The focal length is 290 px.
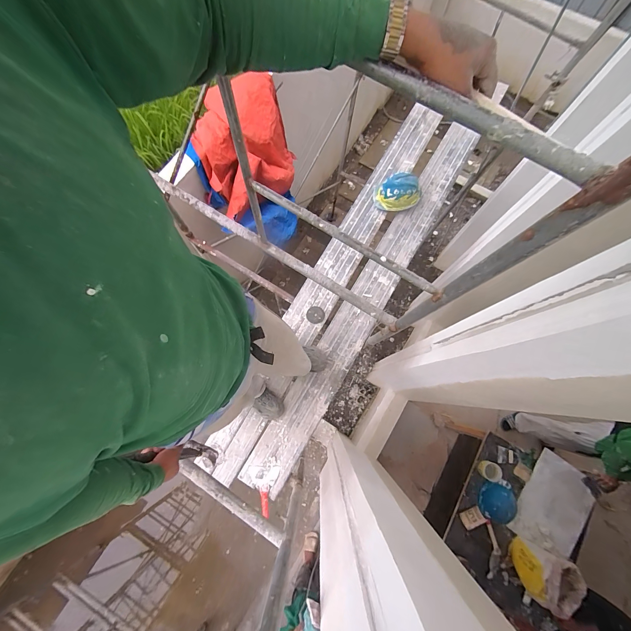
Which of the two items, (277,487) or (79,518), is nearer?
(79,518)

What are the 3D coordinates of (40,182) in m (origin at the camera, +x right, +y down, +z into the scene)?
(-0.158, -0.077, 0.167)

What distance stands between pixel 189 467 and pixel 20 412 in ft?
2.90

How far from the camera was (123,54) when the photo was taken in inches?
9.87

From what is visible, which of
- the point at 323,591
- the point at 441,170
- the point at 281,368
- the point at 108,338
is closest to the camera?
the point at 108,338

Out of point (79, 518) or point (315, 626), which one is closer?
point (79, 518)

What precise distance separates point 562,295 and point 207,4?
2.607ft

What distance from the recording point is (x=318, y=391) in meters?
1.46

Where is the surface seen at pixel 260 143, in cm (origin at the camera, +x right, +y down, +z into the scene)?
(-41.3, -128.5, 216.8)

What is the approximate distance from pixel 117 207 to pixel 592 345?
769 mm

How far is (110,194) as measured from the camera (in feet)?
0.66

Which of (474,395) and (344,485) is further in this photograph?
(344,485)

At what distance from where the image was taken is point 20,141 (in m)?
0.16

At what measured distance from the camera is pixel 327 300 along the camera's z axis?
1.59 metres

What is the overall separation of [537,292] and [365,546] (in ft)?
2.87

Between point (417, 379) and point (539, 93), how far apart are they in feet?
5.71

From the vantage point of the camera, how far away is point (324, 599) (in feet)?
3.59

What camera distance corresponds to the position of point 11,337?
16.2cm

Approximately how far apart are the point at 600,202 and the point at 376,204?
1489 millimetres

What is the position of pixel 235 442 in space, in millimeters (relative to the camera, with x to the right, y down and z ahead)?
(-379, 605, 1379)

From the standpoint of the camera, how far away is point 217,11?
301 millimetres

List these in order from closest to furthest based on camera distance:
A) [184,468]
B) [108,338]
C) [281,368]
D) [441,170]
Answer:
[108,338], [281,368], [184,468], [441,170]

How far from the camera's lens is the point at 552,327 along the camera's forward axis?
60.9cm
